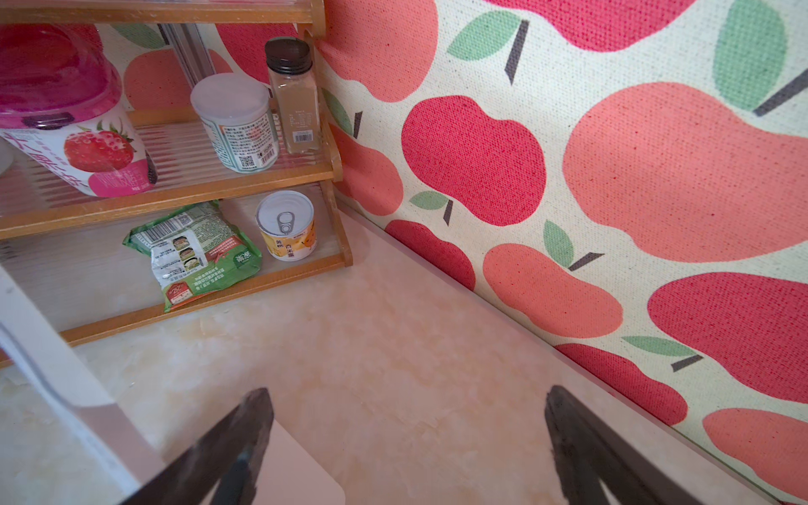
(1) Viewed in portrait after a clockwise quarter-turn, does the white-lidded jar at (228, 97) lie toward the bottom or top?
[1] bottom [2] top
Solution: 2
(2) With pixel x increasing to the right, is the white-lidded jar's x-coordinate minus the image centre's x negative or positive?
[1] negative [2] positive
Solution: 1
